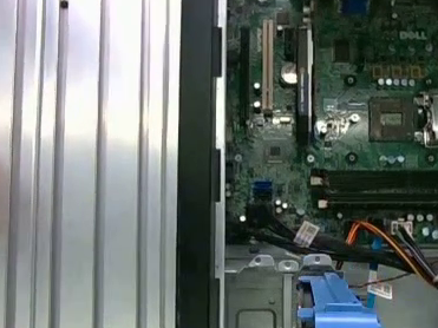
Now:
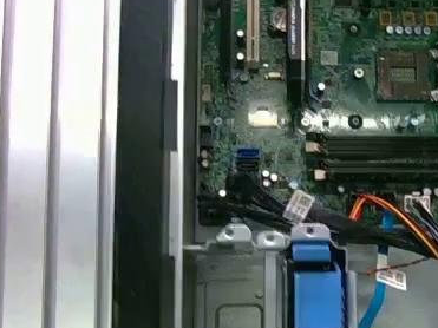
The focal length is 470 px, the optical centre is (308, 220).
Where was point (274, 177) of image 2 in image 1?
[285, 205]
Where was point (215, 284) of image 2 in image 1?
[235, 293]
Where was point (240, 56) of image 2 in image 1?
[256, 103]
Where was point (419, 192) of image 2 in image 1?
[404, 218]
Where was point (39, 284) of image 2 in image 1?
[89, 292]
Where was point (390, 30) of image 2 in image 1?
[381, 81]
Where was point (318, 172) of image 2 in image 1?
[321, 202]
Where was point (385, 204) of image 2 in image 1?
[375, 230]
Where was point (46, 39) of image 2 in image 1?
[93, 86]
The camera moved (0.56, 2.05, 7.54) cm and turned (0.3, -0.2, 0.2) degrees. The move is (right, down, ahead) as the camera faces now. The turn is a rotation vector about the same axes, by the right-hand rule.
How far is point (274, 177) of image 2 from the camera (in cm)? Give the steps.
In image 1: (285, 205)
Lens distortion: small
With the camera's turn undone = (285, 205) rotated by (-0.3, 0.2, -0.2) degrees = (287, 208)
Parallax in y = 208 - 177 = 31 px
Pixels from centre = 208 - 220 = -12 px
Depth = (focal length * move down - pixels from centre * move ahead) / parallax = (470 * 2.05 - (-12) * 7.54) / 31 = (963.5 - (-90.48)) / 31 = 1053.98 / 31 = 34.0 cm
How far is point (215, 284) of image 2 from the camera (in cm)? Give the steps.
In image 1: (235, 293)
Lens distortion: small
With the camera's turn undone = (235, 293) rotated by (-0.3, 0.2, -0.2) degrees = (237, 296)
Parallax in x = 237 - 215 = 22 px
Pixels from centre = 237 - 308 = -71 px
Depth = (focal length * move right - pixels from centre * move ahead) / parallax = (470 * 0.56 - (-71) * 7.54) / 22 = (263.2 - (-535.34)) / 22 = 798.54 / 22 = 36.3 cm
